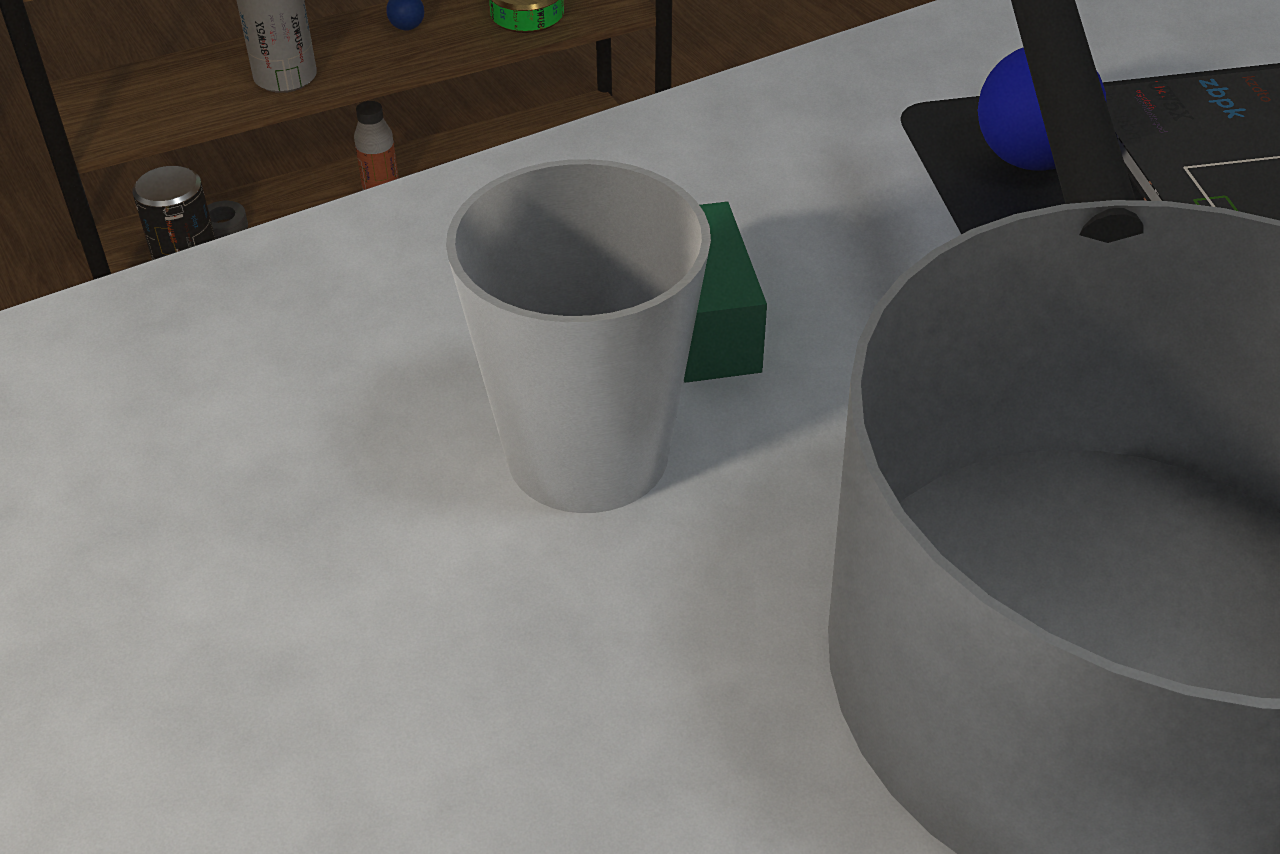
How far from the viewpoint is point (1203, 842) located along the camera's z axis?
0.401 metres

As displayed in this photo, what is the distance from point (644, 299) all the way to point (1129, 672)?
0.250 m

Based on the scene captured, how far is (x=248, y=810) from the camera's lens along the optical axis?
0.468 meters

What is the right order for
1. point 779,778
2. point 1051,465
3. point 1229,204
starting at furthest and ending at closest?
point 1229,204, point 1051,465, point 779,778

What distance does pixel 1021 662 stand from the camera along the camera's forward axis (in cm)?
38.0

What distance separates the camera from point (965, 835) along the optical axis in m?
0.446

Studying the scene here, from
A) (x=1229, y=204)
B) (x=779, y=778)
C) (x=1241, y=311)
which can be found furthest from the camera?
(x=1229, y=204)

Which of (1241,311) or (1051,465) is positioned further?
(1051,465)

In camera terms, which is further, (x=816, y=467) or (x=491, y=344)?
(x=816, y=467)

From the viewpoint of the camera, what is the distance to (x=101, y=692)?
1.640 ft

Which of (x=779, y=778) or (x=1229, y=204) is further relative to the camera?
(x=1229, y=204)

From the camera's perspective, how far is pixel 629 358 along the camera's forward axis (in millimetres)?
492

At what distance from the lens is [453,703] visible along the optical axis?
496 millimetres

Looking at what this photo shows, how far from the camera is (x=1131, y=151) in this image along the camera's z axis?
2.284 ft

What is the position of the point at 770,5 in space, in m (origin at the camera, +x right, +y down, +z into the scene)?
(0.187, -0.605, 2.172)

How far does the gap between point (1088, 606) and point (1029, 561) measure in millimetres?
26

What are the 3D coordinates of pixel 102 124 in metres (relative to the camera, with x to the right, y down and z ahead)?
(-0.568, -0.320, 1.600)

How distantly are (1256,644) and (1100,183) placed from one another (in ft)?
0.532

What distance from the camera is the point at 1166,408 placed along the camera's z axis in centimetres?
54.8

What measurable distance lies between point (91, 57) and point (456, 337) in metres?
1.677

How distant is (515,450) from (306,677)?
10.7 cm

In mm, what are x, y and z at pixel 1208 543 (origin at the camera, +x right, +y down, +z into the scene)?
(202, 41, 536)

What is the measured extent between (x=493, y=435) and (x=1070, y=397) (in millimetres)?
216
